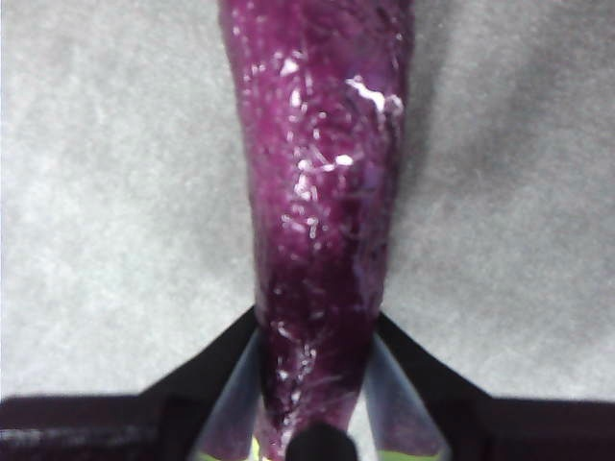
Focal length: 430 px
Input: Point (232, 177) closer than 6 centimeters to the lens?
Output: No
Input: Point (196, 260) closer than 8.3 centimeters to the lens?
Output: No
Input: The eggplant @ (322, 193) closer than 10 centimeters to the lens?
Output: Yes
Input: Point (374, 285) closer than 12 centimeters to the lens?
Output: Yes
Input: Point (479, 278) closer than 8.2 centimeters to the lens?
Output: No
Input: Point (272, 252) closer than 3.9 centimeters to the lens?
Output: No
